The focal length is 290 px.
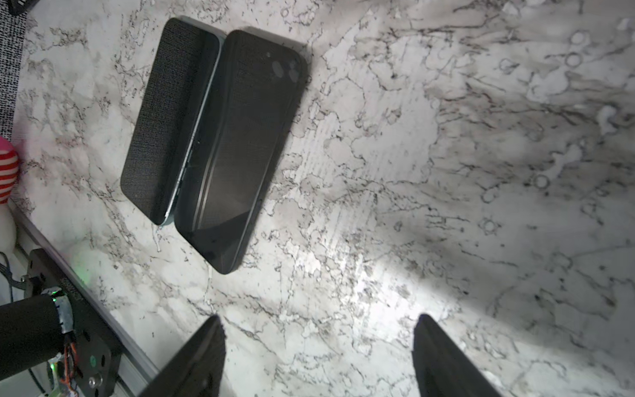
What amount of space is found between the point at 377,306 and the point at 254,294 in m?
0.09

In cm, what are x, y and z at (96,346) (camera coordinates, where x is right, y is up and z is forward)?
(-21.1, -13.0, 28.5)

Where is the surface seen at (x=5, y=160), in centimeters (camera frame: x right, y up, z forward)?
(-40.6, 4.7, 36.7)

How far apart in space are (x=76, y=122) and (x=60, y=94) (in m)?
0.06

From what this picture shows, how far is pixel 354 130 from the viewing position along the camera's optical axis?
158mm

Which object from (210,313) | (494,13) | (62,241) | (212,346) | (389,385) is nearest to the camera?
(212,346)

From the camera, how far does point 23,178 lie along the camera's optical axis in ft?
1.28

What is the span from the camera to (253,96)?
0.18m

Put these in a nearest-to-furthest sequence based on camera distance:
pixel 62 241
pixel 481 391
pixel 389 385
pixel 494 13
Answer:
1. pixel 481 391
2. pixel 494 13
3. pixel 389 385
4. pixel 62 241

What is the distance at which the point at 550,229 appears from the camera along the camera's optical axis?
4.73 inches

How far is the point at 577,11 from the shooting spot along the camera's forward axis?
0.11m

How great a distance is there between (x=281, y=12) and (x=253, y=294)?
0.18m

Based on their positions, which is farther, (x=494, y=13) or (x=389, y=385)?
(x=389, y=385)

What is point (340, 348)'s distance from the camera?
171mm

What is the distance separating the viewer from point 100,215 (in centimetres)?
29.3

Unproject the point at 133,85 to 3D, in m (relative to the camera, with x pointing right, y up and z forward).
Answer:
(-0.171, 0.099, 0.257)

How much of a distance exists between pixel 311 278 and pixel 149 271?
0.16 m

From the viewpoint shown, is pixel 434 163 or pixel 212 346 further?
pixel 434 163

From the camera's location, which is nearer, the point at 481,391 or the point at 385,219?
the point at 481,391

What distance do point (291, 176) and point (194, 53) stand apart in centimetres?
11.7

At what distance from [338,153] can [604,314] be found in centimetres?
12.8

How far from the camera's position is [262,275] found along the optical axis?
196 millimetres

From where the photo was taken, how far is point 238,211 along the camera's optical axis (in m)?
0.19
